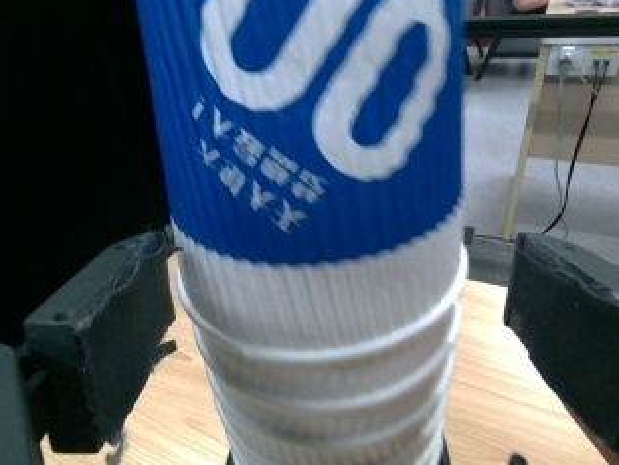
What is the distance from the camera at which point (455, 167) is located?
0.304 ft

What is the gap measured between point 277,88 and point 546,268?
5.9 centimetres

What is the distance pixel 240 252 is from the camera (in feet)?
0.294

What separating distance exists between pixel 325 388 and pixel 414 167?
5.3 cm

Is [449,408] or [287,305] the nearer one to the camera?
[287,305]

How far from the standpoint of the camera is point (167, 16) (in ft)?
0.252

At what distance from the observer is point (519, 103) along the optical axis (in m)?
2.760

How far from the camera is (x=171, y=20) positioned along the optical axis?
0.077 metres

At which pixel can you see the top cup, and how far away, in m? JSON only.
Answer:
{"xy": [311, 121], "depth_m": 0.077}

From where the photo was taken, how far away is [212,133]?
0.081 metres

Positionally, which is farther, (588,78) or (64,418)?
(588,78)

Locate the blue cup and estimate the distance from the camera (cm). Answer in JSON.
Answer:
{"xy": [331, 329], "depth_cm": 9.2}

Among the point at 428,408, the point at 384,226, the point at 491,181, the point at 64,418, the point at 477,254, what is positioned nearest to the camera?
the point at 64,418

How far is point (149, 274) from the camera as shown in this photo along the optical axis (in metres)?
0.083

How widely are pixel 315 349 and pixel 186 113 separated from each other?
56 millimetres

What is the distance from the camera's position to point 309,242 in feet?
0.280

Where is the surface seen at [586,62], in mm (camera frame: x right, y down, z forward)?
(762, -468, 1183)

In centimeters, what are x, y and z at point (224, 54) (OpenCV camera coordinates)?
(-1.5, -3.1, 7.5)

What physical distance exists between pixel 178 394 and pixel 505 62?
401.3 centimetres
